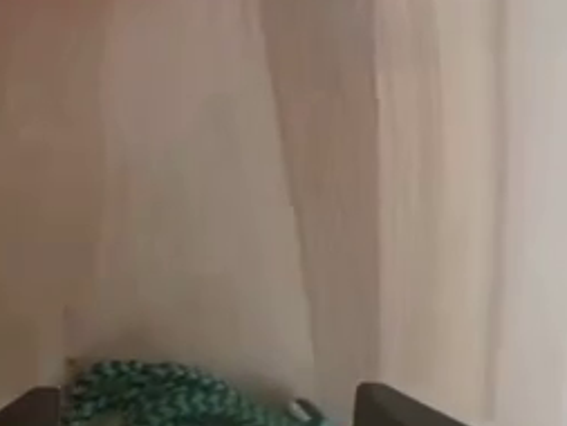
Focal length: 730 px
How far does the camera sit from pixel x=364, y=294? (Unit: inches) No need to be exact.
6 in.
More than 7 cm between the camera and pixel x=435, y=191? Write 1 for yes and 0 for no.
1
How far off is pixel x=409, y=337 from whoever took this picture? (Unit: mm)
149 mm.
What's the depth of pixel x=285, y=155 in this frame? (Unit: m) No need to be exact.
0.13 m.
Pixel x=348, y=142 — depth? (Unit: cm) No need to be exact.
13 cm.
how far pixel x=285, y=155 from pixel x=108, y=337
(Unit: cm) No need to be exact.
4 cm.
